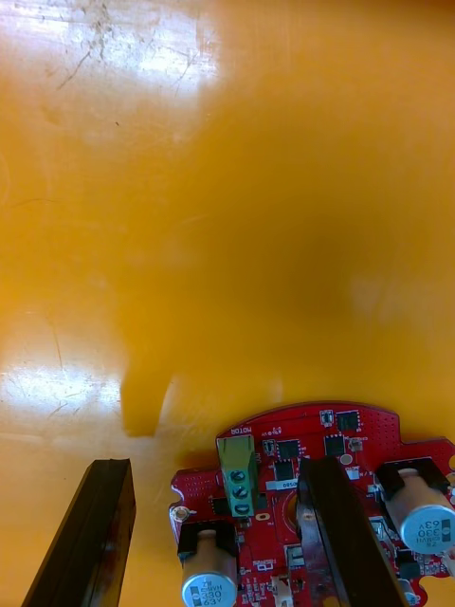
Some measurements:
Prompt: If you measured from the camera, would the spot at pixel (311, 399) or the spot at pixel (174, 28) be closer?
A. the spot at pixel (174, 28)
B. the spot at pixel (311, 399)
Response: A

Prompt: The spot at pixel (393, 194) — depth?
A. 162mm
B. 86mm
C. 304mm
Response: B

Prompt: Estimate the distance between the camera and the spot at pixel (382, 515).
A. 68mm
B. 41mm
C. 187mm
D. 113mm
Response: D

